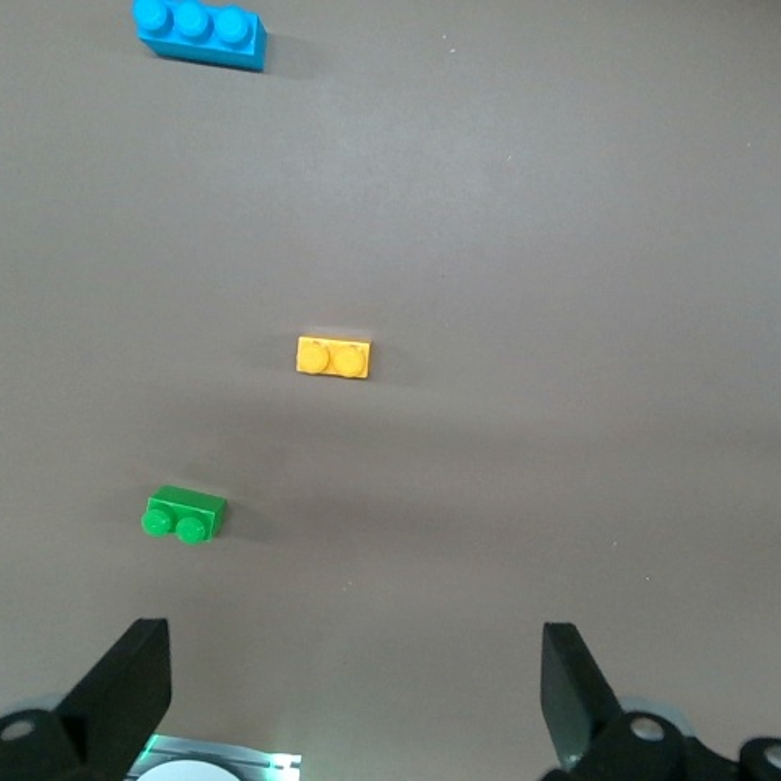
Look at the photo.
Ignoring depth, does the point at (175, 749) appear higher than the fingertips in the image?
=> No.
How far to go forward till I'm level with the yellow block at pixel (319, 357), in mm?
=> About 383mm, forward only.
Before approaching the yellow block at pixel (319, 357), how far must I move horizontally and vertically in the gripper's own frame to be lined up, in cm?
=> Shift 5.8cm left and 6.3cm up.
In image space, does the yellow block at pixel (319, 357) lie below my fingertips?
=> No.
